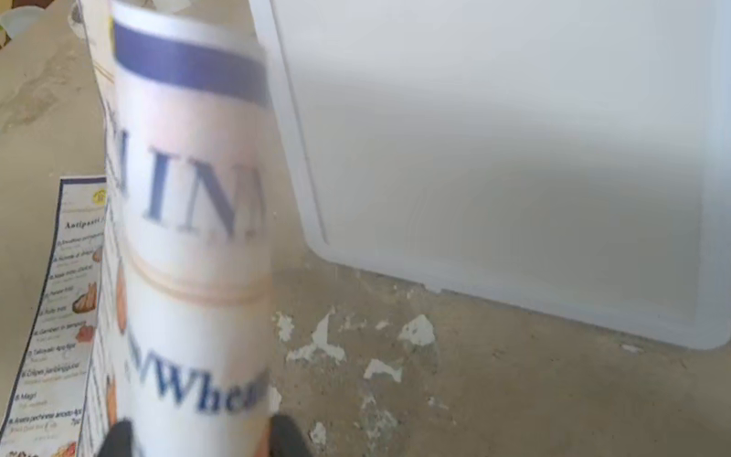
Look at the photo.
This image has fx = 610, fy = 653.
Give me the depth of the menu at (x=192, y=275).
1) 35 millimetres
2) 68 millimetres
2

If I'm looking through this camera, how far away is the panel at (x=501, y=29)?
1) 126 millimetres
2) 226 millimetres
2

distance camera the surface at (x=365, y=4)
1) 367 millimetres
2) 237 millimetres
2

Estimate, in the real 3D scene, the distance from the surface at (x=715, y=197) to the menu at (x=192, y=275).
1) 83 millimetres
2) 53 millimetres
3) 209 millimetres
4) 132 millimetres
3

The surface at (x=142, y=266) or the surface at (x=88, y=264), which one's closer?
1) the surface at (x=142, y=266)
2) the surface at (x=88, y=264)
1

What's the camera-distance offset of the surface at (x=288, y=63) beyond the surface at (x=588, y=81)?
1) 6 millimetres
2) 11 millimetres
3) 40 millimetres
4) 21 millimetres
3

